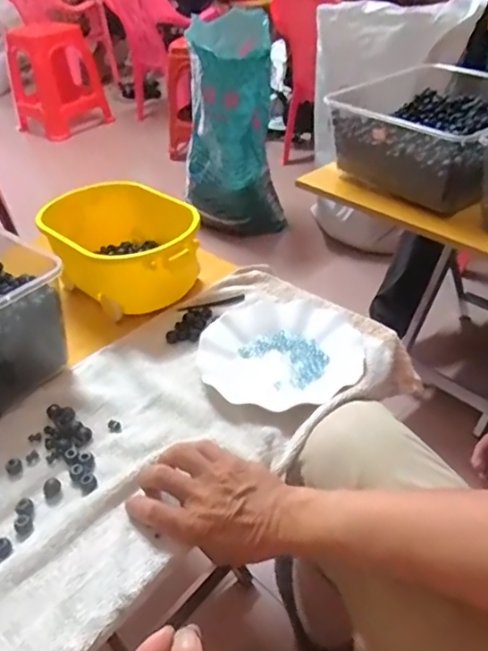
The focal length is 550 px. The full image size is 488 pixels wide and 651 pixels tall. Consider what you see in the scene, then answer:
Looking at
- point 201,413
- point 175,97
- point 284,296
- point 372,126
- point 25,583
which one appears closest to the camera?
point 25,583

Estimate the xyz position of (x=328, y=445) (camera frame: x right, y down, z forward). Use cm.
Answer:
(7.8, 11.1, 50.5)

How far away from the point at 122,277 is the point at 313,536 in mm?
380

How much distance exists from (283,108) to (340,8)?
1.08m

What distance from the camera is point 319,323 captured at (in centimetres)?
66.0

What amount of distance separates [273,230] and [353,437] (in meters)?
1.43

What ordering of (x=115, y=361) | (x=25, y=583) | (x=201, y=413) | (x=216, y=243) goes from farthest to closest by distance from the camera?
1. (x=216, y=243)
2. (x=115, y=361)
3. (x=201, y=413)
4. (x=25, y=583)

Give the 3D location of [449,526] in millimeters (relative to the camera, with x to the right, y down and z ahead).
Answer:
(142, 139, 377)

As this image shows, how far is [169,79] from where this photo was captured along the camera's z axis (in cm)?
224.1

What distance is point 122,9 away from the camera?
7.999 ft

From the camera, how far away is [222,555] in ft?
1.51

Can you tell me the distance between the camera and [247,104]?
143.6 centimetres

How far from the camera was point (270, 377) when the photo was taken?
60.8cm

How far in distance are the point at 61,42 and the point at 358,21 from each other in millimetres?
1702

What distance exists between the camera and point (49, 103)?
2.60m

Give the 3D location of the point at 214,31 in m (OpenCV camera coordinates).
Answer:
(-0.083, -0.837, 1.575)

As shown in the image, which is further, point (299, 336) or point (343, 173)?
point (343, 173)

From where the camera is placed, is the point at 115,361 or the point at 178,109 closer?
the point at 115,361

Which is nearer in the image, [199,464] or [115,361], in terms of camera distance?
[199,464]

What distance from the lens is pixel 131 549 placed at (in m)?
0.46

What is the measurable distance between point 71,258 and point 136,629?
53.8 cm

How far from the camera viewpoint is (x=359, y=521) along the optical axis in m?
0.42

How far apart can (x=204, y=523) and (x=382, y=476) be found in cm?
16.1
